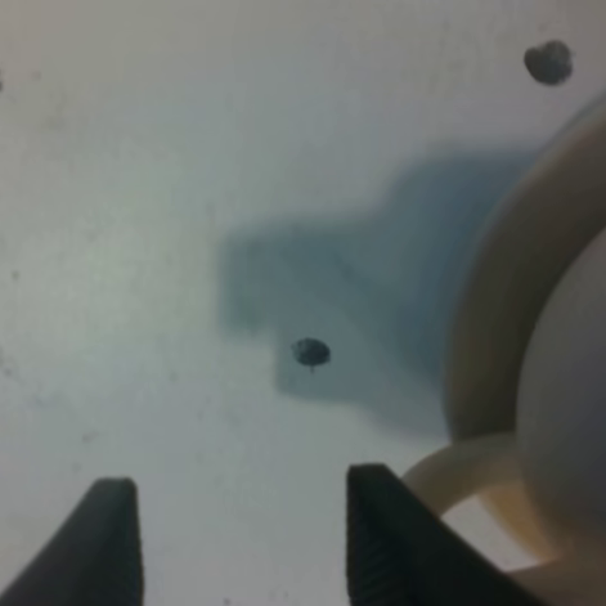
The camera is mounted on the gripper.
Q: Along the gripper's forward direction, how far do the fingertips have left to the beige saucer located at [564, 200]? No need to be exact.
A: ~0.04 meters
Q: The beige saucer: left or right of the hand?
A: right
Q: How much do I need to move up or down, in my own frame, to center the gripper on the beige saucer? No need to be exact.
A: up by 0.04 meters
